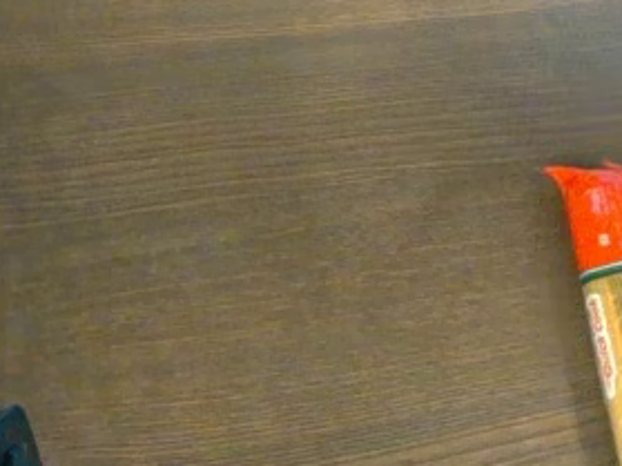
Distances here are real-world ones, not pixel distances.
[INFO] dist point (x=446, y=59) to point (x=525, y=190): 4 inches
[INFO] point (x=212, y=206) observed depth: 16 inches
[INFO] depth to point (x=404, y=433): 14 inches
[INFO] point (x=248, y=117) z-depth: 17 inches
[INFO] nearer the camera, point (x=578, y=181) or point (x=446, y=59): Point (x=578, y=181)
[INFO] range to point (x=85, y=74): 17 inches
